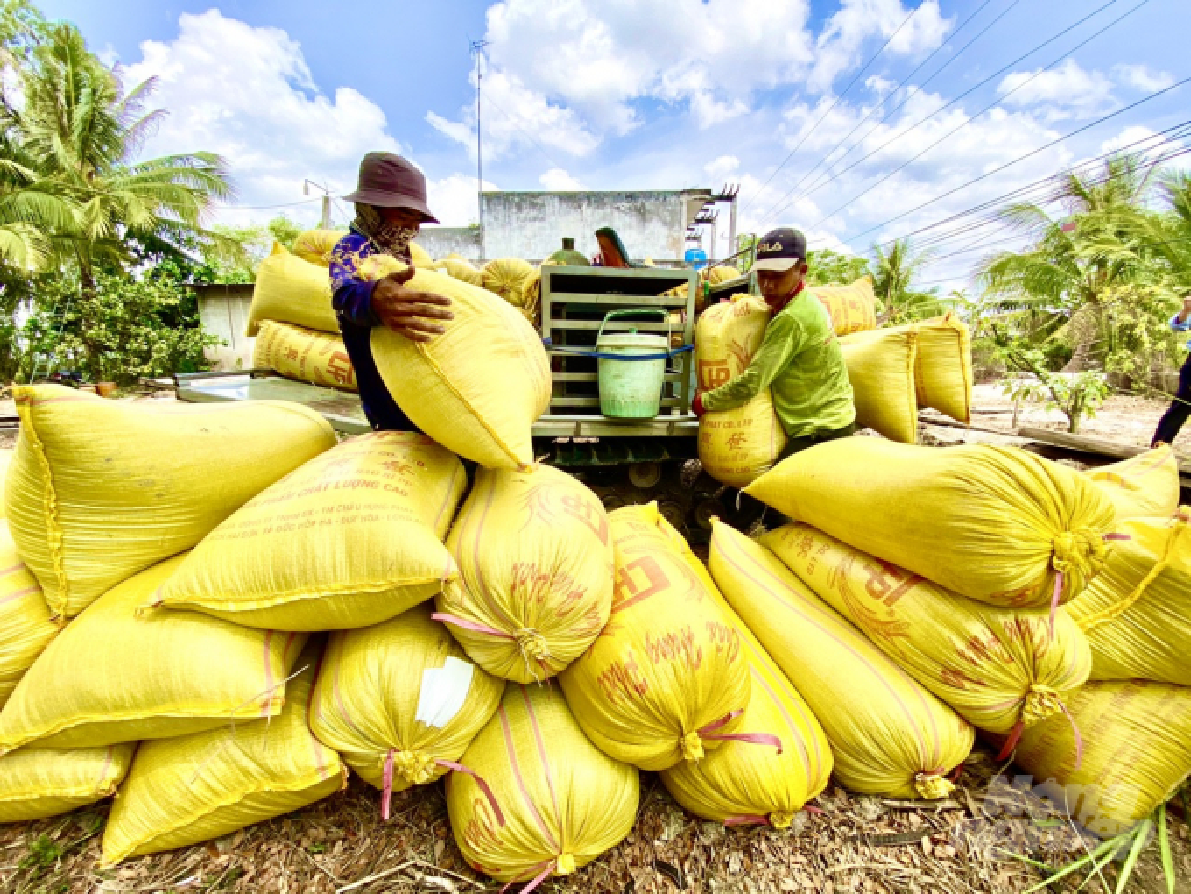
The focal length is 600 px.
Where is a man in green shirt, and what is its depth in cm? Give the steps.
Location: (792, 353)
Opposite edges: (778, 228), (803, 449)
Size in pixels = √((803 - 778)² + (449 - 228)²) = 222 px
True size ≈ 87.7 cm
Depth = focal length · true size / size in pixels = 600 · 87.7 / 222 = 237.0 cm
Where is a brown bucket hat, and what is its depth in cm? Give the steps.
Location: (391, 184)
Opposite edges: (359, 170), (436, 218)
Size in pixels = √((436 - 359)² + (218 - 170)²) = 91 px
True size ≈ 27.9 cm
Depth = focal length · true size / size in pixels = 600 · 27.9 / 91 = 184.0 cm
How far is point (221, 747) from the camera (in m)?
1.429
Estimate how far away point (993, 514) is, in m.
1.452
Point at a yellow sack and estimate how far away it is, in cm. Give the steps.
Location: (953, 516)
Opposite edges: (761, 477), (1107, 551)
Size in pixels = √((1107 - 761)² + (551 - 477)²) = 354 px
True size ≈ 89.8 cm
Depth = focal length · true size / size in pixels = 600 · 89.8 / 354 = 152.2 cm
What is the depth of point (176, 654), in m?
1.374
